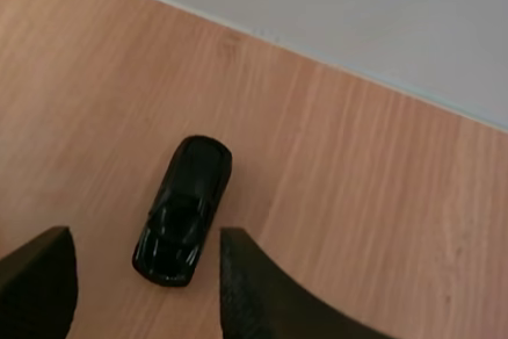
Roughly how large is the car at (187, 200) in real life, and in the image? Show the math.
Real size ≈ 6.7 cm
Opposite edges: (155, 282), (212, 138)
Size in pixels = √((212 - 155)² + (282 - 138)²) = 155 px
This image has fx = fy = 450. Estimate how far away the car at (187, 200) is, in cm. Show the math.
Distance from the camera = focal length · real size / size in pixels = 450 · 6.7 / 155 = 19.5 cm
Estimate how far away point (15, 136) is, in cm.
22.7
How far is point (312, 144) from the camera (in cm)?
22.9
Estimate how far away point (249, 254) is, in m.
0.097
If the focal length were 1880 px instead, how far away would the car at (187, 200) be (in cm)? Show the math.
Distance from the camera = focal length · real size / size in pixels = 1880 · 6.7 / 155 = 81.3 cm
